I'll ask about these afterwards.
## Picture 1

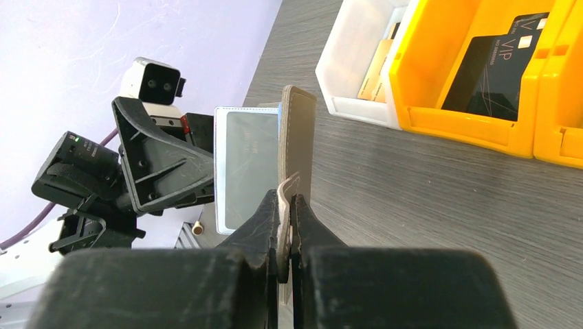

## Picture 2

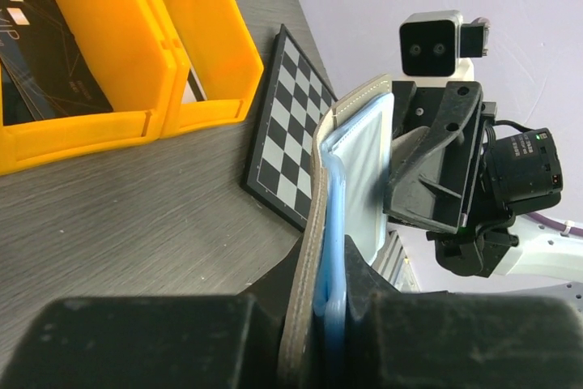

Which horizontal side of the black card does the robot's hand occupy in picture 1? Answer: left
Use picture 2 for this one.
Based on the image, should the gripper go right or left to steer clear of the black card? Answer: right
